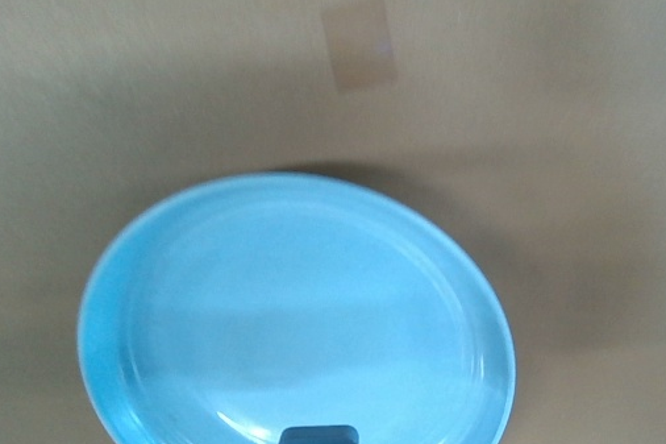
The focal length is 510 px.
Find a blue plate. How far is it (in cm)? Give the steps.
Pixel: (262, 305)
Edges: (79, 339), (511, 339)
Apparent size = 511 − 79 = 432 px
True size ≈ 18.9 cm
Depth = focal length × true size / apparent size = 510 × 18.9 / 432 = 22.3 cm
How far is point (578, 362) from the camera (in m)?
0.246
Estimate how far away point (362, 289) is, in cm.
23.1
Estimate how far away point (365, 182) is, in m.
0.214
